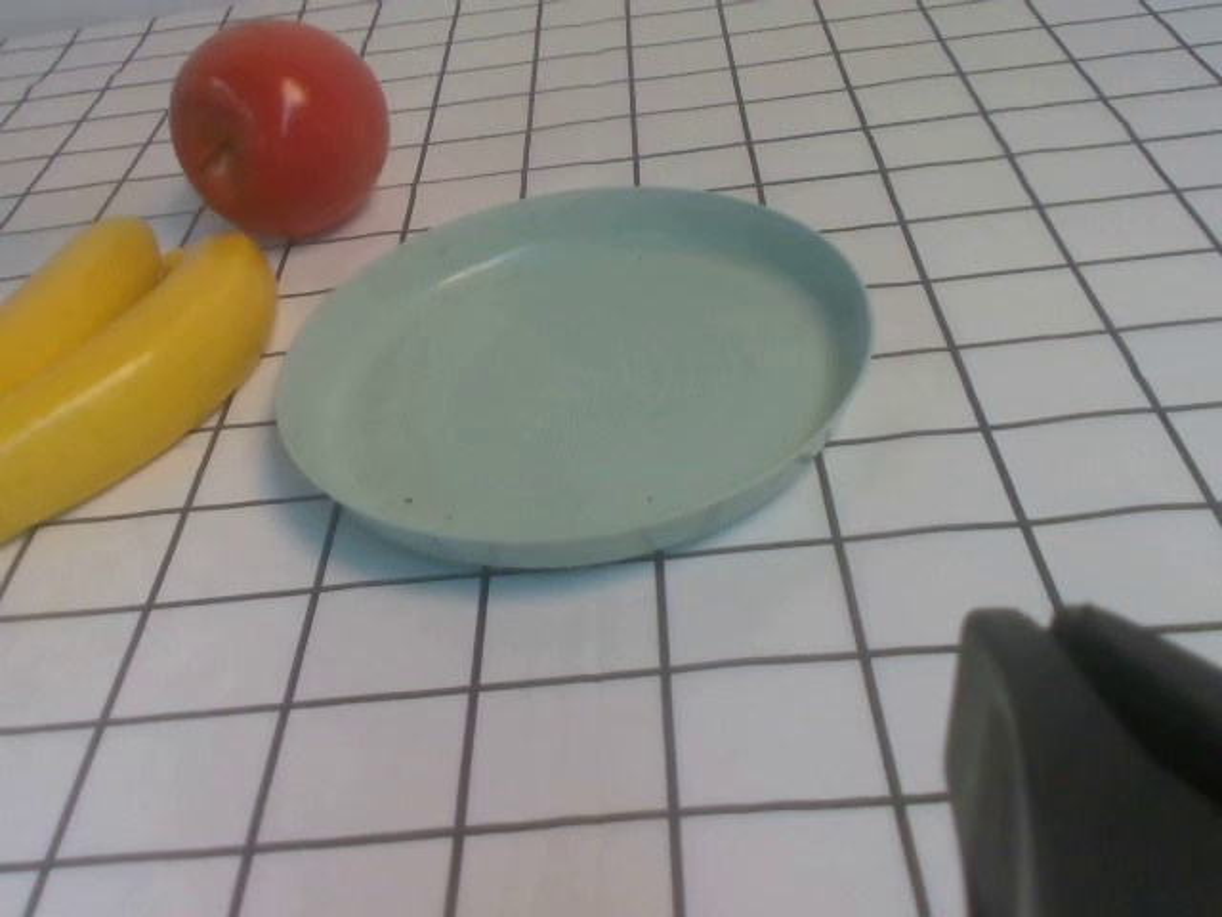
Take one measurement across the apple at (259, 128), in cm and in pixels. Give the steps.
Actual size ≈ 8.3 cm
Edge pixels: (170, 128), (388, 128)
Size in the image = 388 - 170 = 218 px
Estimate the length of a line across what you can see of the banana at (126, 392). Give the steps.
Actual size ≈ 4.2 cm
Edge pixels: (86, 341), (169, 446)
Size in the image = √((169 - 86)² + (446 - 341)²) = 134 px
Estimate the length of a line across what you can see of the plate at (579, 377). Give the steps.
Actual size ≈ 19.1 cm
Edge pixels: (282, 434), (869, 324)
Size in the image = √((869 - 282)² + (434 - 324)²) = 597 px
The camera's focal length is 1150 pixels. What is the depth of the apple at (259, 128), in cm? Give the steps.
Depth = focal length · actual size / size in the image = 1150 · 8.3 / 218 = 43.8 cm
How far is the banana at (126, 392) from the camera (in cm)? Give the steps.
Depth = focal length · actual size / size in the image = 1150 · 4.2 / 134 = 36.0 cm
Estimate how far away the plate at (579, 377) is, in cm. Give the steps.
Depth = focal length · actual size / size in the image = 1150 · 19.1 / 597 = 36.8 cm
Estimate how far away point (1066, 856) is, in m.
0.07
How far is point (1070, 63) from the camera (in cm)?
53.1
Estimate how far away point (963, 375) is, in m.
0.38
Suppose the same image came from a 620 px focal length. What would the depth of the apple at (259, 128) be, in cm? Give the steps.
Depth = focal length · actual size / size in the image = 620 · 8.3 / 218 = 23.6 cm
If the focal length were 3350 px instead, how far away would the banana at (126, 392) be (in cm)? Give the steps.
Depth = focal length · actual size / size in the image = 3350 · 4.2 / 134 = 105.0 cm
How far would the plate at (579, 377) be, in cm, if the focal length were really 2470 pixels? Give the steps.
Depth = focal length · actual size / size in the image = 2470 · 19.1 / 597 = 79.0 cm
